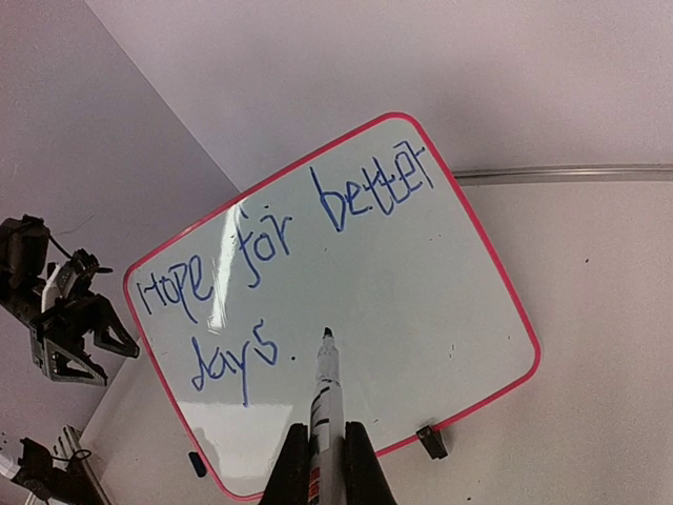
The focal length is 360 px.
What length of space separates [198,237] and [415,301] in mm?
216

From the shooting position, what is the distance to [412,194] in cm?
31.8

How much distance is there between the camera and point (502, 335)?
293 mm

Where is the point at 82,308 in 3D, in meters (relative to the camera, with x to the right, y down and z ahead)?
(-0.279, 0.062, 0.344)

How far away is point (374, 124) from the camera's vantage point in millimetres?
329

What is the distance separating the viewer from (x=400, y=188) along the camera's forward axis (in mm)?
320

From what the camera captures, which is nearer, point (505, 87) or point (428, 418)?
point (428, 418)

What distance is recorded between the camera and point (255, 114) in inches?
27.73

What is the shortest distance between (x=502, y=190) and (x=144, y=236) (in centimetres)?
75.3

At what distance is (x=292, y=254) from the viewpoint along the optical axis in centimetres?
32.9

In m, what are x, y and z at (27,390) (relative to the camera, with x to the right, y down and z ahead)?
(-0.644, 0.293, 0.552)

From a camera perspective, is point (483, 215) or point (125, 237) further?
point (125, 237)

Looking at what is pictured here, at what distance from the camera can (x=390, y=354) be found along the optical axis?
30.8 cm

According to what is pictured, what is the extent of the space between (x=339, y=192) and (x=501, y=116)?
0.312 metres

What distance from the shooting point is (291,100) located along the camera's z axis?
2.070 feet

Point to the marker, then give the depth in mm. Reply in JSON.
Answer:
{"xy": [324, 400], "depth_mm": 104}

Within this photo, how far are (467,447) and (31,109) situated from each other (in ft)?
3.076

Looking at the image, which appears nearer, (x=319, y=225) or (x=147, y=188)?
(x=319, y=225)
